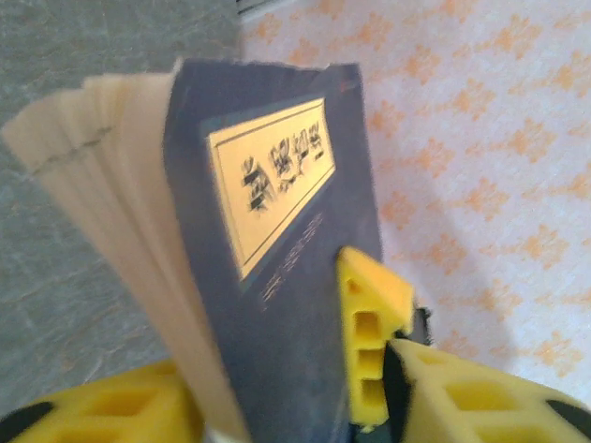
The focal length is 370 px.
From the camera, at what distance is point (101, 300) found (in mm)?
347

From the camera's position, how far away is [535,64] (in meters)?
0.483

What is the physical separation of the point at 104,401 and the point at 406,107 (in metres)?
0.568

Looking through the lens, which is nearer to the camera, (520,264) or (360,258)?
(360,258)

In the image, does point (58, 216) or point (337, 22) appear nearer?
point (58, 216)

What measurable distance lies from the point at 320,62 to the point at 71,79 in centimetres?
39.8

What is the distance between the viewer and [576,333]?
18.71 inches

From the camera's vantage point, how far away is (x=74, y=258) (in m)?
0.328

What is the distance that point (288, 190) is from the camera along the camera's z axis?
110 mm

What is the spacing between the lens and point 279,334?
0.308 ft

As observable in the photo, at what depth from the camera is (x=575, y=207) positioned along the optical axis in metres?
0.470

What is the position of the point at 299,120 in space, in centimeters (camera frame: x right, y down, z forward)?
(0.1, -3.3, 12.2)

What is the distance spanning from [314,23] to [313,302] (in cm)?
62.0

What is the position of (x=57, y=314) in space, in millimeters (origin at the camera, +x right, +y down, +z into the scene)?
(-203, 79, 309)

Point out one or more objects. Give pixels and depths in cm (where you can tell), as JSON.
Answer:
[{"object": "yellow label", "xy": [269, 185], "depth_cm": 9.9}, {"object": "cream pages", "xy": [118, 185]}]

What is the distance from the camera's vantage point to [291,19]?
2.099ft

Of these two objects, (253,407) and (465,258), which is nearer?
(253,407)
